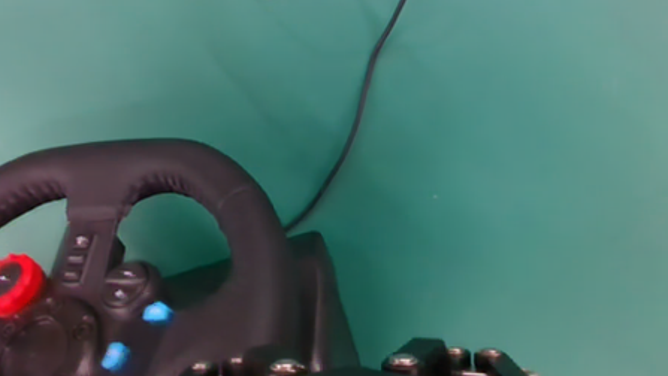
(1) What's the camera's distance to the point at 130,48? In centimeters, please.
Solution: Roughly 48.4 centimeters.
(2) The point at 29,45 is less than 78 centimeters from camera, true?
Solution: Yes
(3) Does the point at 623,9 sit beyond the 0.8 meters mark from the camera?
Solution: No
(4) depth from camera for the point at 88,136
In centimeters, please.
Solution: Depth: 49.5 centimeters.
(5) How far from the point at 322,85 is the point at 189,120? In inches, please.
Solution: roughly 3.9 inches
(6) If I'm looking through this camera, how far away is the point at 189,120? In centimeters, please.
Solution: 48.4 centimeters from the camera.
